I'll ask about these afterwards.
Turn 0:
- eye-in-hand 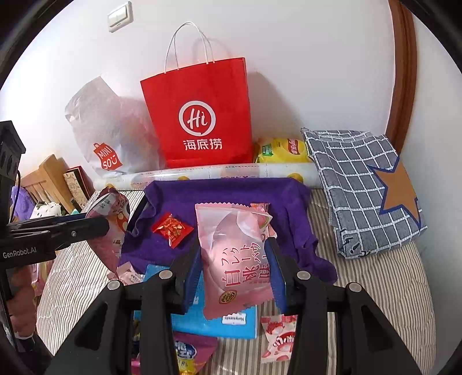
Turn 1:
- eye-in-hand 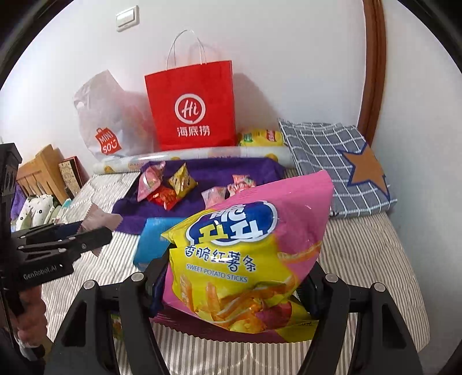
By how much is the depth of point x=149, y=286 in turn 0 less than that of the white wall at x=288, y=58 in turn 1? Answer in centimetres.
32.7 centimetres

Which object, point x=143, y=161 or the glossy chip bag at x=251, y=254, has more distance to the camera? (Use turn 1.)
Point x=143, y=161

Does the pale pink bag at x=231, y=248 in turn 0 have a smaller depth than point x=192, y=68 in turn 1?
Yes

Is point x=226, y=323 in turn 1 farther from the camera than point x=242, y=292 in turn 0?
No

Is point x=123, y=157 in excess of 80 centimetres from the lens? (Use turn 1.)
No

